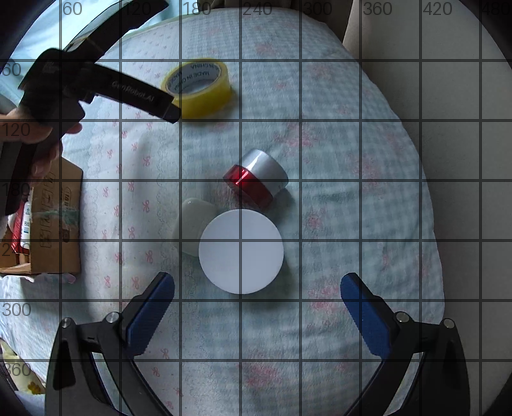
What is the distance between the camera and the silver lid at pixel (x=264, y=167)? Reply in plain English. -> The camera sees the silver lid at pixel (x=264, y=167) at a depth of 0.172 metres.
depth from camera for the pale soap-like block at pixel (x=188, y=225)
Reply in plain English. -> The image puts the pale soap-like block at pixel (x=188, y=225) at a depth of 0.191 metres.
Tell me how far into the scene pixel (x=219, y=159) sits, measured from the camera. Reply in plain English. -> The distance from the camera to pixel (x=219, y=159) is 0.218 metres.
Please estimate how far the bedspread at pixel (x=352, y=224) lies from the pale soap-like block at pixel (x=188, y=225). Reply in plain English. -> A straight line from the bedspread at pixel (x=352, y=224) to the pale soap-like block at pixel (x=188, y=225) would be 0.177 metres long.
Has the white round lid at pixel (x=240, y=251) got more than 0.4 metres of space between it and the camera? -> No
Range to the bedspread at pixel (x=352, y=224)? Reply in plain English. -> The camera's distance to the bedspread at pixel (x=352, y=224) comes out to 0.203 metres.
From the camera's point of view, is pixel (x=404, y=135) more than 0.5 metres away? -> No
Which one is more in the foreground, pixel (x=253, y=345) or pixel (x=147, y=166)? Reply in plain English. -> Between pixel (x=253, y=345) and pixel (x=147, y=166), the one closer to the camera is pixel (x=253, y=345).
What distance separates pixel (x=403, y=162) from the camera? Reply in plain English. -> Seen from the camera, pixel (x=403, y=162) lies at a depth of 0.221 metres.
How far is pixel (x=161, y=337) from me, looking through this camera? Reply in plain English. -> The range from the camera to pixel (x=161, y=337) is 0.178 metres.
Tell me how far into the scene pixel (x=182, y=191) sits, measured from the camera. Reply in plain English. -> The camera is separated from pixel (x=182, y=191) by 0.212 metres.
